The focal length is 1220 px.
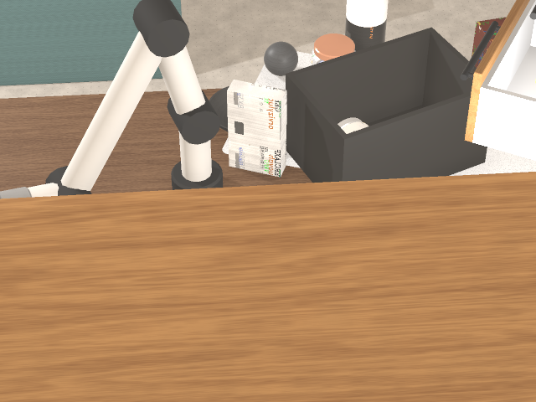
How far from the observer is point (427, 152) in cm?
209.1

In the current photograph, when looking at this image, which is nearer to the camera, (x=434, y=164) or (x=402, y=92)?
(x=434, y=164)

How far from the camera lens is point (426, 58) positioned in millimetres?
2232

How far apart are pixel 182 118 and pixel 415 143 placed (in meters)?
0.398

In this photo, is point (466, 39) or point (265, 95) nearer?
point (265, 95)

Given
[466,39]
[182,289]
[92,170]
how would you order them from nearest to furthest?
[182,289]
[92,170]
[466,39]

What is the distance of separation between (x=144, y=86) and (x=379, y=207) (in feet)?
1.879

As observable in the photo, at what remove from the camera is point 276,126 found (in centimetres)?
208.1

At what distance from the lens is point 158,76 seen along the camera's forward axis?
12.510 ft

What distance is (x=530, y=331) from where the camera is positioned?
5.527ft

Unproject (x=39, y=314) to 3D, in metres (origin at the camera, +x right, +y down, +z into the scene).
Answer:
(-0.297, 0.148, 1.589)

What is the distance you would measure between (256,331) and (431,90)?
78.9 cm

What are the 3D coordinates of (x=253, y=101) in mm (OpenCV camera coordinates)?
(-25, -168, 2062)

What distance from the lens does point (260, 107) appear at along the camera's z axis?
2.066 m

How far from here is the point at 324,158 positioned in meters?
2.067

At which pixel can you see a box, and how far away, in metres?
(257,127), 2.098 metres

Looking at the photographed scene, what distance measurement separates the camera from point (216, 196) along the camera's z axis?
1477 mm

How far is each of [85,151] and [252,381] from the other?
513mm
